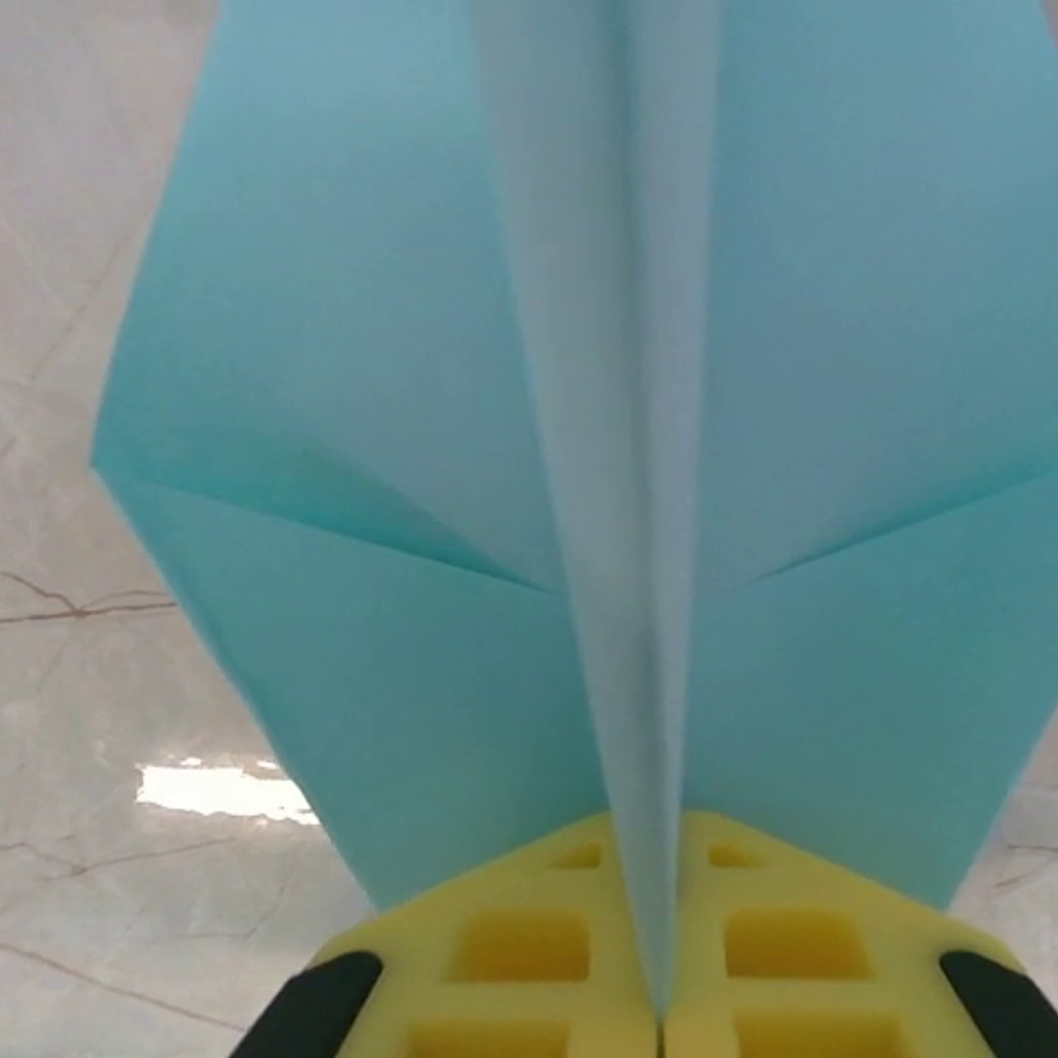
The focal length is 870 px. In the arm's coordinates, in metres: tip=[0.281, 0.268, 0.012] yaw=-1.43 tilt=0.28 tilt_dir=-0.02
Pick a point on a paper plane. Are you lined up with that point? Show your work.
Paper plane: pixel (898, 439)
Going straight down, the gripper lands at: (656, 847)
Error right in the picture ≈ 0.023 m
Error up in the picture ≈ 0.044 m
Picture right, in the arm's axes = (cos(yaw), sin(yaw)) = (cos(-1.43), sin(-1.43)) = (0.140, -0.990)
Picture up, in the arm's axes = (-sin(yaw), cos(yaw)) = (0.990, 0.140)
Move = error right × picture right + error up × picture up = 0.023 × (0.140, -0.990) + 0.044 × (0.990, 0.140) = (0.047, -0.017) m
New position = tip + move = (0.281, 0.268) + (0.047, -0.017) = (0.328, 0.251) m
Length of the move = √(0.047² + (-0.017)²) = 0.050 m
Lined up (within 0.02 m)? 0.050 ≥ 0.02, so no
